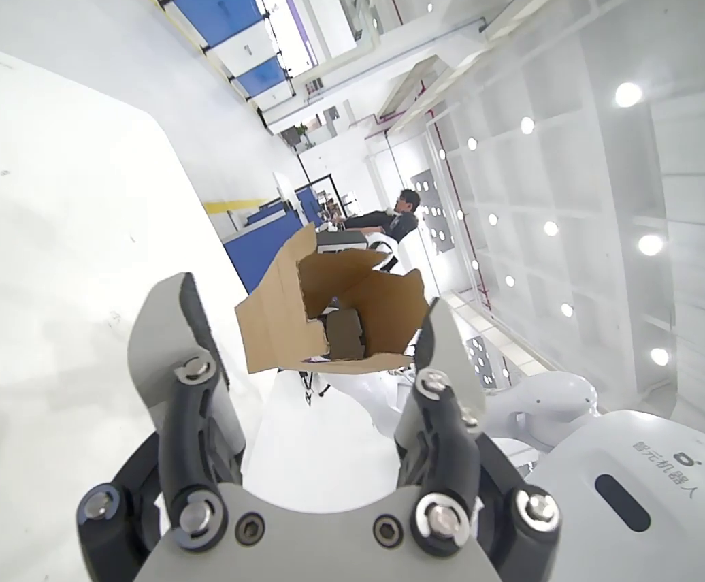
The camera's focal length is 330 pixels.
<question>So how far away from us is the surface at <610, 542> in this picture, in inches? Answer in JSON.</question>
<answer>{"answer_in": 12.8}</answer>
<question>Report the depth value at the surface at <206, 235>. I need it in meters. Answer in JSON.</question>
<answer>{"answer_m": 0.638}</answer>
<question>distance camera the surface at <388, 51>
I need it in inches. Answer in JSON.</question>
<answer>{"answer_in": 209.5}</answer>
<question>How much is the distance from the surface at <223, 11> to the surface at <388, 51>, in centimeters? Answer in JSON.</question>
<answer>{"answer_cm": 261.3}</answer>
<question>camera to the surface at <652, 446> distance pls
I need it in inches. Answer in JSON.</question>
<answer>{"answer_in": 14.5}</answer>
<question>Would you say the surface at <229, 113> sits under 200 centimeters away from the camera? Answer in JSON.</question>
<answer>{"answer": false}</answer>
